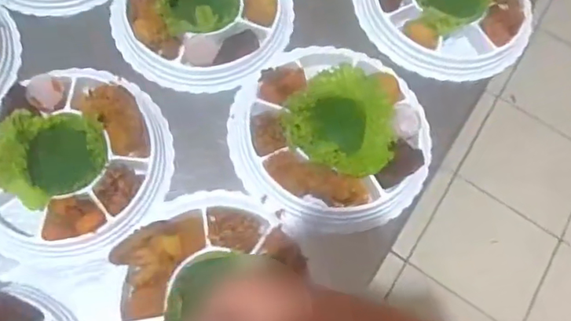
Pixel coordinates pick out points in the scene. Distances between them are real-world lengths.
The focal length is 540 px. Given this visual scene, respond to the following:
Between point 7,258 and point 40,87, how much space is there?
0.622ft

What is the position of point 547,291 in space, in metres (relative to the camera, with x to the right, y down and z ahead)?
(0.658, 0.328, 1.476)

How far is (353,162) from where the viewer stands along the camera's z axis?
1.966 feet

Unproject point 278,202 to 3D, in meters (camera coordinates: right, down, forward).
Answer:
(-0.009, 0.045, 0.601)

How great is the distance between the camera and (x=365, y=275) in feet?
1.935

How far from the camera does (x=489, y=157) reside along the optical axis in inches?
62.15

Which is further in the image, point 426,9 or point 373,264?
point 426,9

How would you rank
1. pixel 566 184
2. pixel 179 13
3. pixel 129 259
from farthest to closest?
pixel 566 184 → pixel 179 13 → pixel 129 259

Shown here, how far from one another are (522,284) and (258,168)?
3.700 feet

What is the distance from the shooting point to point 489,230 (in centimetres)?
150.5

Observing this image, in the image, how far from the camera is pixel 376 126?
618 mm

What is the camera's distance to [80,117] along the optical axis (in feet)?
1.896

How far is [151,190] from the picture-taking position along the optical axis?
576 millimetres

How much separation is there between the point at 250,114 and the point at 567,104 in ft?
4.448

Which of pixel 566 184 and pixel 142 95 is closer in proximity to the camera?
pixel 142 95

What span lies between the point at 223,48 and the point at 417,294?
0.989m

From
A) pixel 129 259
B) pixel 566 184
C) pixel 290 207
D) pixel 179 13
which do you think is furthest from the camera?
pixel 566 184

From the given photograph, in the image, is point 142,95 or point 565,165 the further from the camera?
point 565,165

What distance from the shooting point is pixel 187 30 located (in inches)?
25.39

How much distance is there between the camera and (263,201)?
0.603 metres

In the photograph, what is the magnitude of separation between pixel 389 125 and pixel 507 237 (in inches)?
40.51

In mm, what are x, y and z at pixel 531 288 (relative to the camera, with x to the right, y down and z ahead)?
(619, 321, 1474)

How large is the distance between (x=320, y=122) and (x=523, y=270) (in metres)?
1.091
